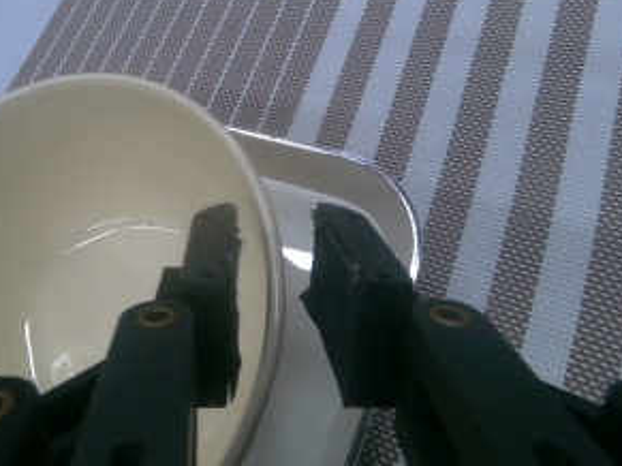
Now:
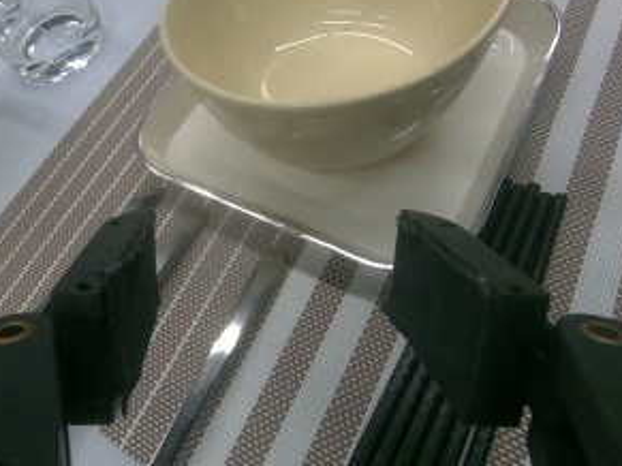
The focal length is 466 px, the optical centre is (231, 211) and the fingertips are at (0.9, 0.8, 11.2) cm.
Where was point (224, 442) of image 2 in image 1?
out of view
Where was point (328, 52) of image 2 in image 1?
[116, 246]
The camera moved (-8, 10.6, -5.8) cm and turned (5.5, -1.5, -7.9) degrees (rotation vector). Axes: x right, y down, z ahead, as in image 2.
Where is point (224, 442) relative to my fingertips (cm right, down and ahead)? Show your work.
Match in image 1: out of view, so can't triangulate
Estimated depth ~ 15.9 cm
Right of the camera = (x - centre x) * depth / focal length = (224 - 231) * 15.9 / 466 = -0.2 cm
Down from the camera = (y - centre y) * depth / focal length = (442 - 211) * 15.9 / 466 = 7.9 cm
From the fingertips = (right, down, depth) - fingertips = (-0.2, 7.9, 15.9) - (0.9, 0.8, 11.2) = (-1.1, 7.1, 4.7) cm
Is that point where the fingertips would close? no
